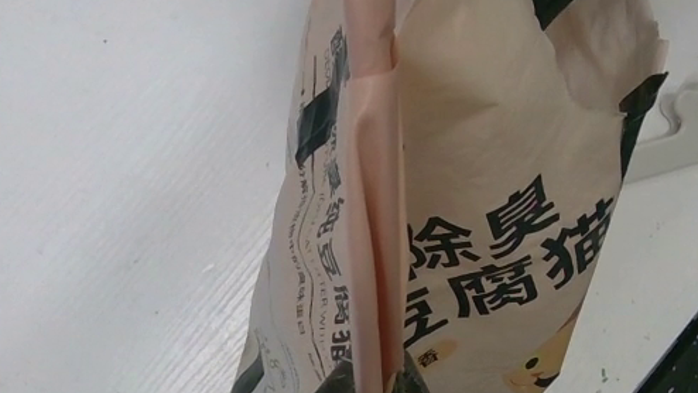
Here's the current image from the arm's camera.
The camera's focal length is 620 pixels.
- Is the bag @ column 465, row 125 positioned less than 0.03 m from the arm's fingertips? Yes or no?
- No.
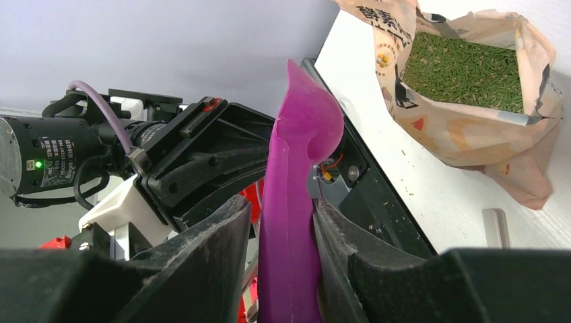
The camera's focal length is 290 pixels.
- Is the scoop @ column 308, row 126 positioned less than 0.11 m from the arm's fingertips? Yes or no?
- Yes.
